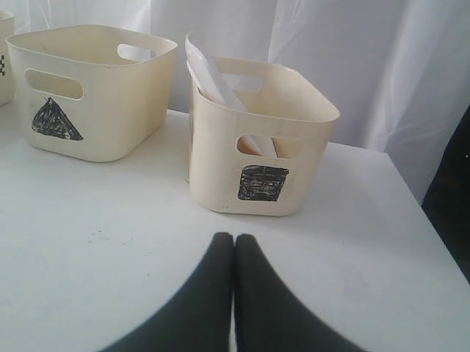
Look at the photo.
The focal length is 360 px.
Operator: What's the minimum gripper opening that fits around the triangle bin at pixel x=91, y=91? Answer in cm.
Robot: 24.2 centimetres
Operator: Which is farther from the spot the photo was taken from, the triangle bin at pixel x=91, y=91 or the large white plate?
Robot: the triangle bin
Operator: From where this photo was taken, how far away is the square bin at pixel x=257, y=139? Answer in cm.
Robot: 43.5 centimetres
